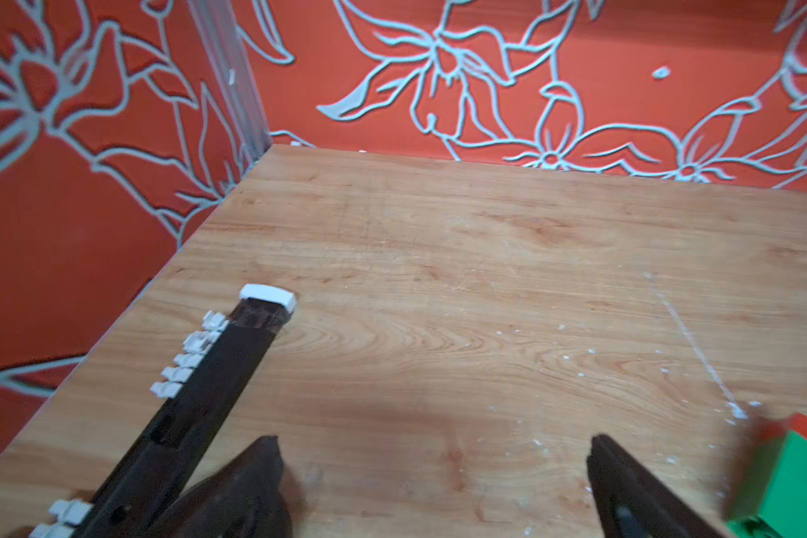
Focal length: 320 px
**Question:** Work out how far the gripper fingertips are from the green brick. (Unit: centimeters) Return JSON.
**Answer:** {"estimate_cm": 26.2}

